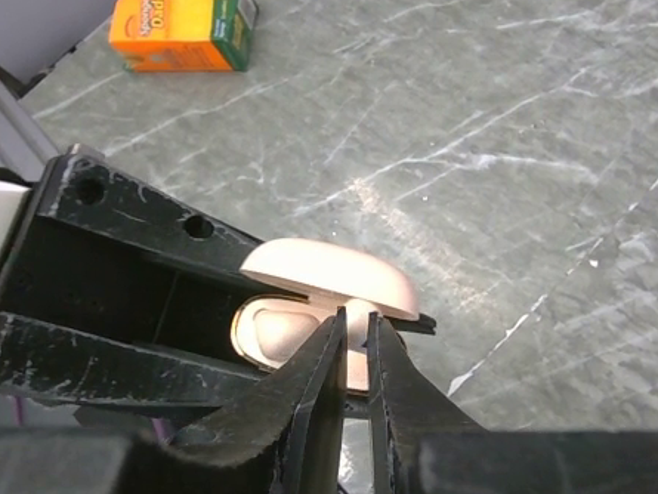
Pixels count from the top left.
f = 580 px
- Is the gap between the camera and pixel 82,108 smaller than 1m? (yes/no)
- Yes.
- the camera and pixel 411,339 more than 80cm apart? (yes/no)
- No.
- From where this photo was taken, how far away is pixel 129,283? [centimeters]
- 20.0cm.
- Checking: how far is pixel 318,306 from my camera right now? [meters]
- 0.176m.
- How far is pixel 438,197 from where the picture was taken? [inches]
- 18.8in.
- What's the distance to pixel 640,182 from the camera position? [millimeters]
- 440mm.
